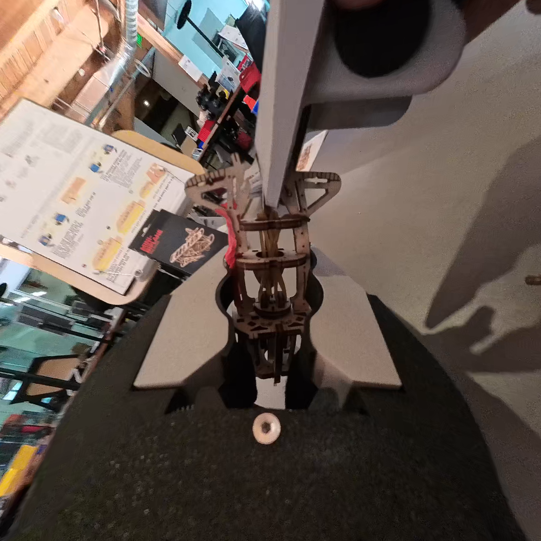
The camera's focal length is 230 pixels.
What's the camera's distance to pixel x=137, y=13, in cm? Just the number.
427.9
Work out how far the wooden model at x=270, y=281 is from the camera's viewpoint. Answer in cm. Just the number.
11.0
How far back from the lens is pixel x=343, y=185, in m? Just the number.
0.269
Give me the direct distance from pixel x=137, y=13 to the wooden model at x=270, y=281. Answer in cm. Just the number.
686.3
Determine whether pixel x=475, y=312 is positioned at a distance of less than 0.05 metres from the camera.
No
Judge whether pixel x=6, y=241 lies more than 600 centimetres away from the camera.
No
